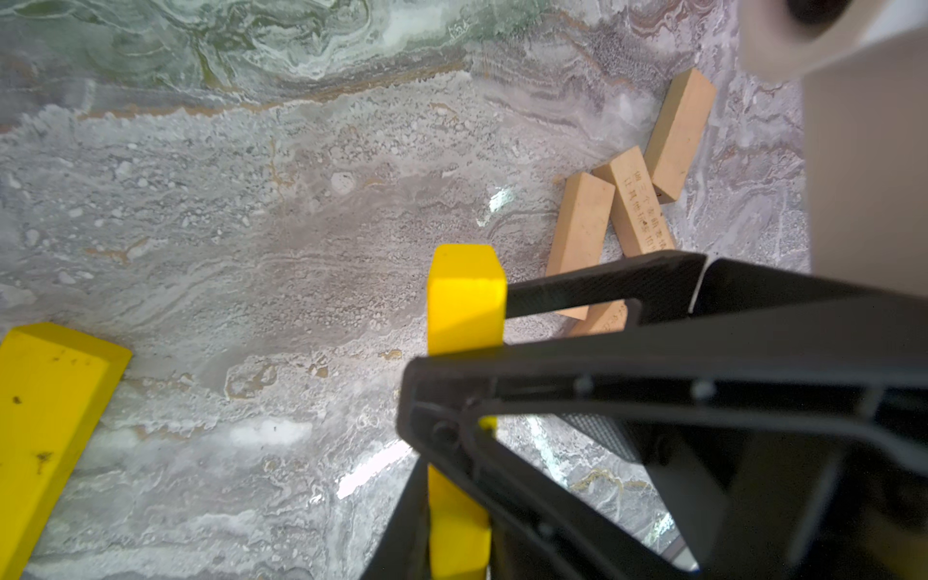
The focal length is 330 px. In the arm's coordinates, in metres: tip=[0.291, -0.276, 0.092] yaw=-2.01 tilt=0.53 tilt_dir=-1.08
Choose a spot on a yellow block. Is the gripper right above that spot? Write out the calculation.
Yellow block: pixel (465, 274)
Going straight down, the gripper lands at: (460, 469)
Error right in the image: about -0.010 m
Error up in the image: about 0.054 m
Image right, in the arm's axes = (cos(yaw), sin(yaw)) = (cos(-2.01), sin(-2.01)) = (-0.425, -0.905)
Image up, in the arm's axes = (-sin(yaw), cos(yaw)) = (0.905, -0.425)
Move = error right * image right + error up * image up = -0.010 * (-0.425, -0.905) + 0.054 * (0.905, -0.425) = (0.053, -0.014) m
New position = tip + move = (0.291, -0.276) + (0.053, -0.014) = (0.344, -0.290) m
Length of the move = sqrt(0.053^2 + (-0.014)^2) = 0.055 m
Lined up (within 0.02 m)? 0.055 >= 0.02, so no
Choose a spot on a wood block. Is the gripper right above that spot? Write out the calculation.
Wood block: pixel (674, 137)
Going straight down, the gripper lands at: (460, 469)
Error right in the image: about 0.162 m
Error up in the image: about 0.128 m
Image right, in the arm's axes = (cos(yaw), sin(yaw)) = (cos(-2.01), sin(-2.01)) = (-0.425, -0.905)
Image up, in the arm's axes = (-sin(yaw), cos(yaw)) = (0.905, -0.425)
Move = error right * image right + error up * image up = 0.162 * (-0.425, -0.905) + 0.128 * (0.905, -0.425) = (0.047, -0.201) m
New position = tip + move = (0.291, -0.276) + (0.047, -0.201) = (0.338, -0.477) m
Length of the move = sqrt(0.047^2 + (-0.201)^2) = 0.206 m
Lined up (within 0.02 m)? 0.206 >= 0.02, so no
